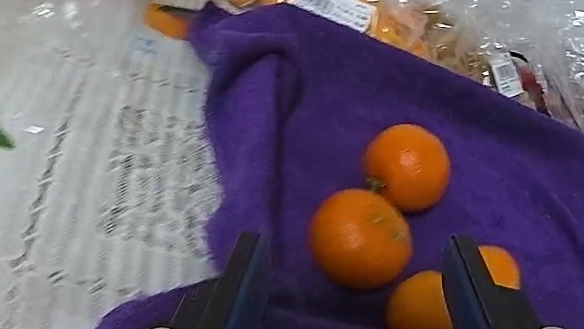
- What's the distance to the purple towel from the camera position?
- 25.2 centimetres
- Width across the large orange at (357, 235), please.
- 4.1 centimetres
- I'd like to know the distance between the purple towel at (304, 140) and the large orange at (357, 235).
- 8.3 centimetres
